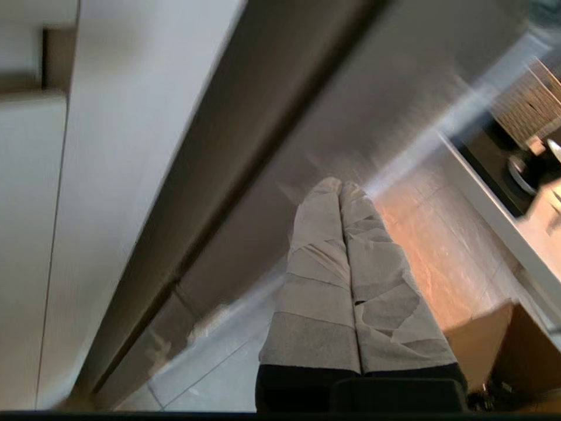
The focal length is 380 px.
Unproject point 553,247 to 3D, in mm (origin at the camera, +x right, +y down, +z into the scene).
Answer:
(598, 80, 803)

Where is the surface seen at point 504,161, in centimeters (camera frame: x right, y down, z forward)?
(53.4, -11.7, 88.8)

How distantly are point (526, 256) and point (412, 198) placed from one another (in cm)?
143.8

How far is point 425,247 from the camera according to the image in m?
1.980

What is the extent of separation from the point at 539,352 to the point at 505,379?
0.699ft

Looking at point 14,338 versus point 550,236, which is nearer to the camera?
point 14,338

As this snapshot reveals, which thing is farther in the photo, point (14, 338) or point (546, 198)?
point (546, 198)

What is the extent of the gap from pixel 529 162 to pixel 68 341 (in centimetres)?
94.9

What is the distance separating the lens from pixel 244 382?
120.2 cm

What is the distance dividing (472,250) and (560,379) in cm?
81.0

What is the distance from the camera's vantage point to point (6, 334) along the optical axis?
0.296 metres

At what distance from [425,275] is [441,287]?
0.336 ft

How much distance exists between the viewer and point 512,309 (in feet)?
4.624

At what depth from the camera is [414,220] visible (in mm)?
2072

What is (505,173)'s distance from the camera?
33.51 inches

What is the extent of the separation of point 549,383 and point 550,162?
3.892 feet

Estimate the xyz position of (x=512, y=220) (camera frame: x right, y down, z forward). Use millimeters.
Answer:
(493, 22, 787)

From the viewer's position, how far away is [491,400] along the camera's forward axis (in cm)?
147.2

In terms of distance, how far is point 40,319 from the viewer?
316 millimetres

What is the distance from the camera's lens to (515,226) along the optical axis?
0.781 meters
